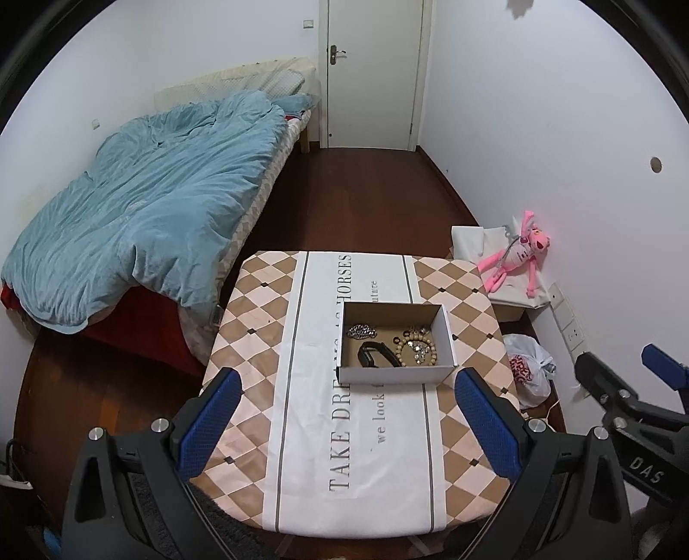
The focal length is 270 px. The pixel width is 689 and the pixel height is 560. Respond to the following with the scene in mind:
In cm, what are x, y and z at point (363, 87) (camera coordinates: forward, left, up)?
(178.7, -14.8, 178.2)

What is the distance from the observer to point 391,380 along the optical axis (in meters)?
0.398

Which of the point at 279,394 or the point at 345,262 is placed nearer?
the point at 279,394

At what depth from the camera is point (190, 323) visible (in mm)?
521

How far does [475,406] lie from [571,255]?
0.955 m

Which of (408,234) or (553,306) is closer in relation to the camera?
(553,306)

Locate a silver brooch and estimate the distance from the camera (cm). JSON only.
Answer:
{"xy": [361, 332], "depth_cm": 47.3}

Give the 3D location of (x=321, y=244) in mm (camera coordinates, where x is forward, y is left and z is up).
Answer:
(1324, 125, 245)

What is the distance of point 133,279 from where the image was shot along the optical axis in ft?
1.398

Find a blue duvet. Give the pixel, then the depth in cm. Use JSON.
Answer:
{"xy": [151, 216], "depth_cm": 44.5}

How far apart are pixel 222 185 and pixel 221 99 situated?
59.21 inches

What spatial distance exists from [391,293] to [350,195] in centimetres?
128.2

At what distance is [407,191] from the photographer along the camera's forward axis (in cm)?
172.1

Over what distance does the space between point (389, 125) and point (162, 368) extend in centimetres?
250.1

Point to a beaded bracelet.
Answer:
[414,347]

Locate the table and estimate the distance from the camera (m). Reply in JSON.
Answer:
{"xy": [259, 345], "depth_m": 0.454}

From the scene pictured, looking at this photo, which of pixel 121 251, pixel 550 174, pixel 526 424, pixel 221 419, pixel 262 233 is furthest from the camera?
pixel 262 233

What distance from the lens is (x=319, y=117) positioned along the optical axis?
6.590 feet

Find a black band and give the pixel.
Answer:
(373, 354)

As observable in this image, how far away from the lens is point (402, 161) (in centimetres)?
209.2

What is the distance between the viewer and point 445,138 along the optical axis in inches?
64.52

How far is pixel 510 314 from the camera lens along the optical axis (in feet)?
2.978

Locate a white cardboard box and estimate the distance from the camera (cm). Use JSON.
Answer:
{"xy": [395, 374], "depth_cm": 37.7}
